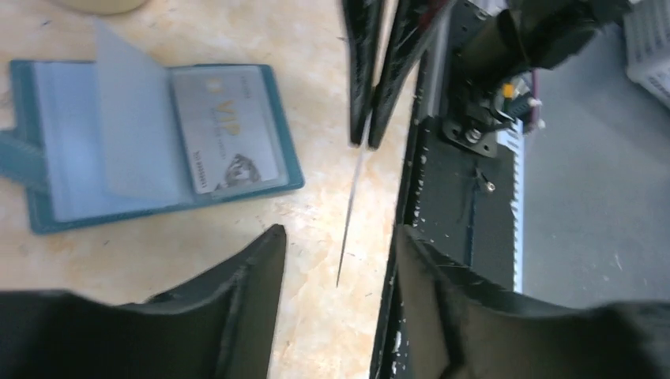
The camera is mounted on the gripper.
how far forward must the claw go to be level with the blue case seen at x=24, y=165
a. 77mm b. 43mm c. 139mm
b.

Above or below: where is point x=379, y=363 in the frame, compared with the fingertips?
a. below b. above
a.

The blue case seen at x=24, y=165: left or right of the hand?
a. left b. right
a.

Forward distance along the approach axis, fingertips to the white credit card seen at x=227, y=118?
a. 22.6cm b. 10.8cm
b.

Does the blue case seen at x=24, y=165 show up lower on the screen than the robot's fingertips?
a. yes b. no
b.

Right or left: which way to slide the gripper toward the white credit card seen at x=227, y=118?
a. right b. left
b.

